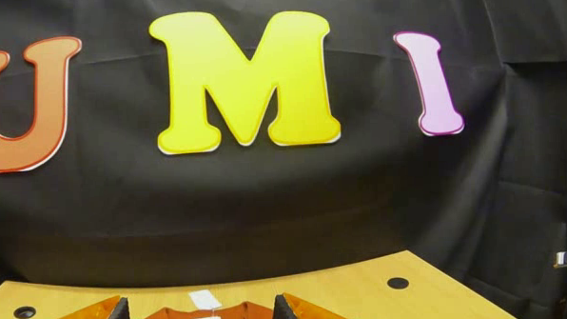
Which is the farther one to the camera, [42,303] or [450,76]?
[450,76]

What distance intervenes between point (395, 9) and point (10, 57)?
97.5cm

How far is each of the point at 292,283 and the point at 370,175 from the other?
33.9 cm

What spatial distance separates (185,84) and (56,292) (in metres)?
0.627

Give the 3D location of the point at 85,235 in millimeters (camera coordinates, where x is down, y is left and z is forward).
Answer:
(186, 416, 529)

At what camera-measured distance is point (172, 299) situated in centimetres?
55.2

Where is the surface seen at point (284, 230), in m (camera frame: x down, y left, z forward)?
(0.183, -0.007, 0.677)

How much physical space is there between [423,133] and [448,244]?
41.8 cm

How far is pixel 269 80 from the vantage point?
61.2cm

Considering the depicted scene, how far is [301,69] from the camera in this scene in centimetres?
63.3

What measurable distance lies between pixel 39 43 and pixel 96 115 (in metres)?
0.249

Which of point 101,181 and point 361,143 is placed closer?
point 101,181

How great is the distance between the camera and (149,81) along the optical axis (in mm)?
540

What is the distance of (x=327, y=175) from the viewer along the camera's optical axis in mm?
680

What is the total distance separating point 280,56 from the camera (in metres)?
0.614

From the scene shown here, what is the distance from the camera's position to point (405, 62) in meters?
0.729

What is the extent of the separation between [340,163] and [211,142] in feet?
0.957

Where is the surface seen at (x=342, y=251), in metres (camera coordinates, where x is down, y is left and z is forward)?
(0.263, -0.162, 0.744)

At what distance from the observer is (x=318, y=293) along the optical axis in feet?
1.964

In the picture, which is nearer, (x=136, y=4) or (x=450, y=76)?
(x=136, y=4)

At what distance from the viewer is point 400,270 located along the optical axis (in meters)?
0.677
